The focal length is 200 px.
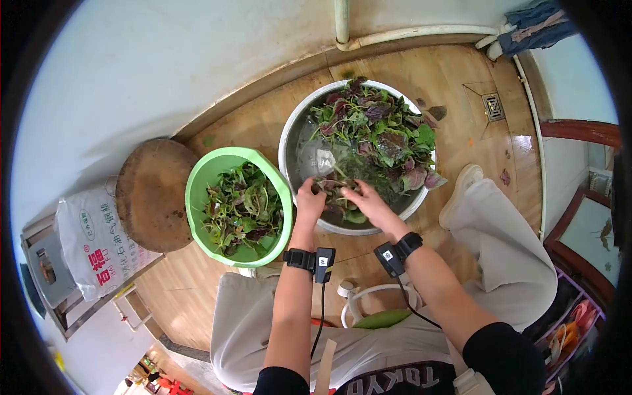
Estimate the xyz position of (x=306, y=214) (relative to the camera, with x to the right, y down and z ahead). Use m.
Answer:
(-0.028, 0.028, 0.399)

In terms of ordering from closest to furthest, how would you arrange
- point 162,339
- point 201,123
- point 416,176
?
point 416,176
point 201,123
point 162,339

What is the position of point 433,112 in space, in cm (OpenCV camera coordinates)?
(33.5, -26.2, 49.4)

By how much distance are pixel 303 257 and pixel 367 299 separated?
44.1cm

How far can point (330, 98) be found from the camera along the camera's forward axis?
1.462 ft

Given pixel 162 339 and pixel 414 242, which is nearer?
pixel 414 242

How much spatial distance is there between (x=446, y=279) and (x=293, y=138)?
18.23 inches

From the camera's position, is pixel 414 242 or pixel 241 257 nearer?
pixel 414 242

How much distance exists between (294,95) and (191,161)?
1.243 feet

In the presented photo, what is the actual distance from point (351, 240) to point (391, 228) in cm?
24.4

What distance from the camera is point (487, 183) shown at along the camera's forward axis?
356 mm

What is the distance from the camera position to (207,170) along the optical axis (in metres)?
0.573

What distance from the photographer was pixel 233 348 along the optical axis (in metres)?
0.309

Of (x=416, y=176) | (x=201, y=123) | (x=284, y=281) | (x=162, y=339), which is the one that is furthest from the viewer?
(x=162, y=339)

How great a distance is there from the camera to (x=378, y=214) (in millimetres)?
409

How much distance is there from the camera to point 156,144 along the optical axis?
401 millimetres

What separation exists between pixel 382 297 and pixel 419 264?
15.55 inches

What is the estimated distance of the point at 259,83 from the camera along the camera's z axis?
0.465 meters

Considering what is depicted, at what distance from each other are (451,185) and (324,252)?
1.512ft

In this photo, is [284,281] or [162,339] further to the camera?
[162,339]

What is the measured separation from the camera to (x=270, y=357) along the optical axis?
0.801ft

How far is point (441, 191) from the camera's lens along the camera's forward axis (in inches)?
21.45

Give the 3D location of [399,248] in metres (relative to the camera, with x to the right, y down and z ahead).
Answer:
(0.149, 0.091, 0.358)
